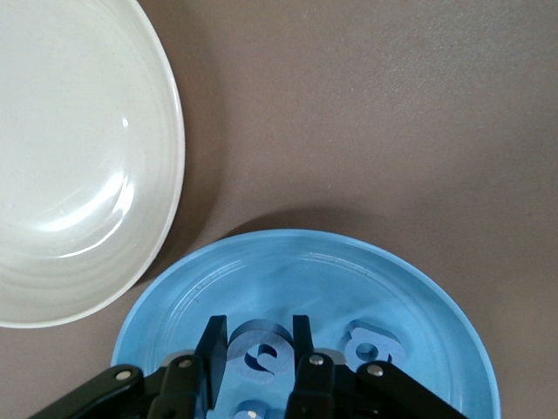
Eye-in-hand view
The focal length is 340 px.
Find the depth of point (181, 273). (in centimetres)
Roughly 17.0 centimetres.
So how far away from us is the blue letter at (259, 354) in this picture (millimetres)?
It's about 154 millimetres away.
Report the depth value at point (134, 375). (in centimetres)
Roughly 10.8 centimetres.
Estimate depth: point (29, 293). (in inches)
Its depth is about 7.5 inches.
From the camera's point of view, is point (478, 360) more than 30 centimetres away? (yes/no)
No.
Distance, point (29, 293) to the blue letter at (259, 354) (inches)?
Looks like 5.5 inches.
